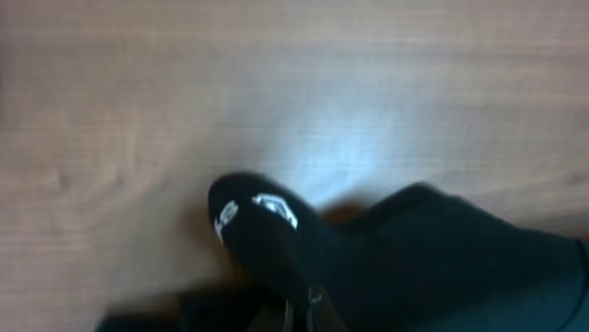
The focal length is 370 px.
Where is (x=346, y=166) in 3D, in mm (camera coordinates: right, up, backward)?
(37, 0, -258)

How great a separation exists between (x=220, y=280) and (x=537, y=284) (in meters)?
0.203

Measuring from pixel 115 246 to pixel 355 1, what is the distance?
24.1cm

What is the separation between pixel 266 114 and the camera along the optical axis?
0.257m

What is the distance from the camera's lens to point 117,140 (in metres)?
0.247

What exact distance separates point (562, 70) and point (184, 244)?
12.19 inches

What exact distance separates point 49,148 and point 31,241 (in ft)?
0.199

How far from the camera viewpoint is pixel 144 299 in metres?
0.238

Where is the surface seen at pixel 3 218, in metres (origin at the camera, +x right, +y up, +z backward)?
(-0.187, -0.034, -0.236)

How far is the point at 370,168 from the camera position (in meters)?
0.259

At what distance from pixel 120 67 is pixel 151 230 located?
0.374 feet

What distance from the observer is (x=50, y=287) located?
23.3 centimetres

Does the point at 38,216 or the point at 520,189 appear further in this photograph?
the point at 520,189

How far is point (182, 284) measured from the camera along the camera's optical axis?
0.240m

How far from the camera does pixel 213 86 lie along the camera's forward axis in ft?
0.840

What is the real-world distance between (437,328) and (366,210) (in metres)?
0.085

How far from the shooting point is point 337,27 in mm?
268

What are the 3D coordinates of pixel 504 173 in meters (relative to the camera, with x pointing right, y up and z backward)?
(0.155, -0.005, -0.266)

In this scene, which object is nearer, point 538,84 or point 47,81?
point 47,81

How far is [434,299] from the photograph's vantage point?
0.739 feet
